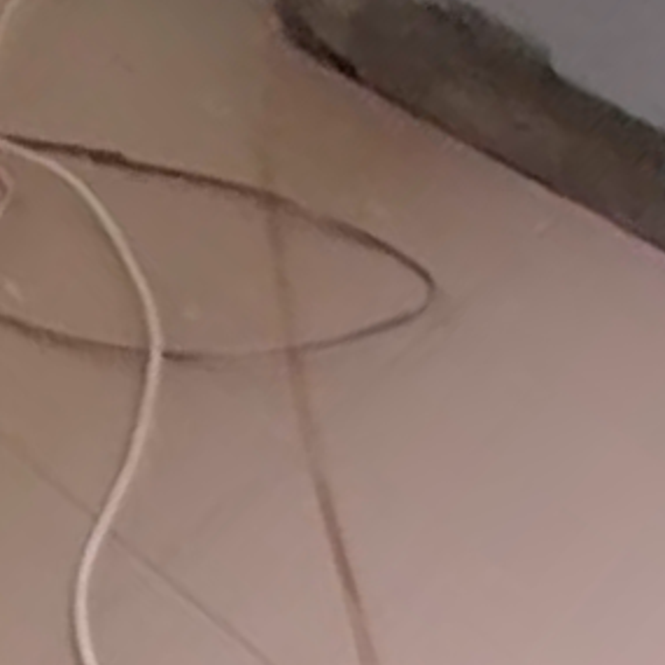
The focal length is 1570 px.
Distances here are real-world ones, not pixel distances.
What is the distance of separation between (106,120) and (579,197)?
1.728ft

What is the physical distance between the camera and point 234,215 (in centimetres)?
144.2

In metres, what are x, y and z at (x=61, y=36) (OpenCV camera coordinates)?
(-0.295, -0.323, 1.680)

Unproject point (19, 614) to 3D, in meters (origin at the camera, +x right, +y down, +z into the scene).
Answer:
(-0.231, 0.208, 1.162)

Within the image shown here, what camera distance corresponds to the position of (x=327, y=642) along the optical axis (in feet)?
3.669

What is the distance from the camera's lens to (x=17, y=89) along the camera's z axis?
165.8 cm

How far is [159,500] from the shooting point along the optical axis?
1.187 metres

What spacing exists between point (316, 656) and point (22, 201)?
54.5 centimetres

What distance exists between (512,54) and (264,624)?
588mm

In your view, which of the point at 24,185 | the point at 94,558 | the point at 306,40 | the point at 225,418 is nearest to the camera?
the point at 94,558

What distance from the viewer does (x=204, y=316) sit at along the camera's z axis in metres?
1.358

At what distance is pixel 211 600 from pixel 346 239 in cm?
40.7

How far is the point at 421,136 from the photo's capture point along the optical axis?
4.972 feet

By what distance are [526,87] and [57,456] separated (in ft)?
1.784

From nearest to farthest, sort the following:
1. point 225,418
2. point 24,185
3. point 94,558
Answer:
1. point 94,558
2. point 225,418
3. point 24,185

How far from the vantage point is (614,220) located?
1.392 meters

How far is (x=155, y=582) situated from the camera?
44.81 inches

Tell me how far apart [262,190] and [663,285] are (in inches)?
14.41

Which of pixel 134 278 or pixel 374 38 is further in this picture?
pixel 374 38

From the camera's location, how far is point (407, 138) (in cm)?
152.3

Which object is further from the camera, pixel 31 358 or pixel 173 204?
pixel 173 204

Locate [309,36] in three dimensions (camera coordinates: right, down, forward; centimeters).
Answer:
(-2.3, -30.4, 159.6)

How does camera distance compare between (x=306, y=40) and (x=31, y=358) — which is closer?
(x=31, y=358)
